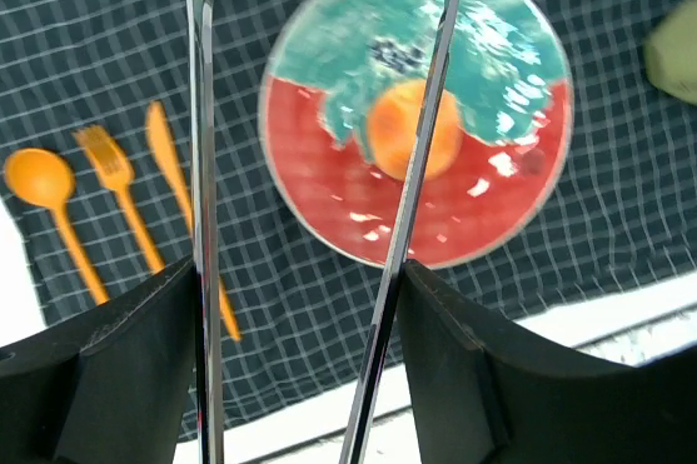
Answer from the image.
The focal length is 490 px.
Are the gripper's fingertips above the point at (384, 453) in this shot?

Yes.

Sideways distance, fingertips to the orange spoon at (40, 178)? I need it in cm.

19.4 centimetres to the left.

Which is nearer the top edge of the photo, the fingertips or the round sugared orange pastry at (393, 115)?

The round sugared orange pastry at (393, 115).

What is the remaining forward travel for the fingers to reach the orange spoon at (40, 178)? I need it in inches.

6.0 inches.

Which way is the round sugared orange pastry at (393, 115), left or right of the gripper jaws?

Right.

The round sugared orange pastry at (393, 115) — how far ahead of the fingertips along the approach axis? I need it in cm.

17.1 centimetres.

